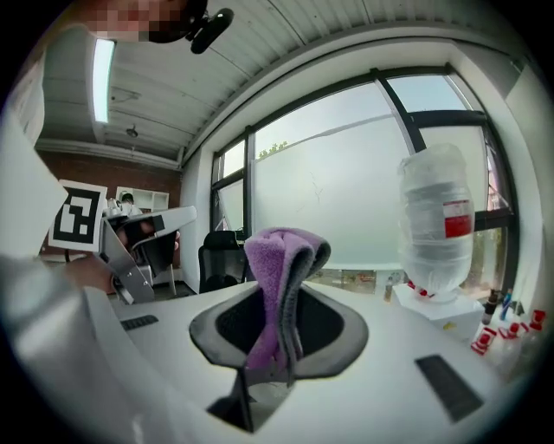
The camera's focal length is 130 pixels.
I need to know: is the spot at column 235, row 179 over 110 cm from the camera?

Yes

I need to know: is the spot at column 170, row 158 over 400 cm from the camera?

No

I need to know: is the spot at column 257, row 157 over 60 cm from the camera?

Yes

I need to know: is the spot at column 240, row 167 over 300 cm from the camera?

No

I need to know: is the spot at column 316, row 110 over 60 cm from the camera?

Yes

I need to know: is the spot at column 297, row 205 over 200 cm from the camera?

No

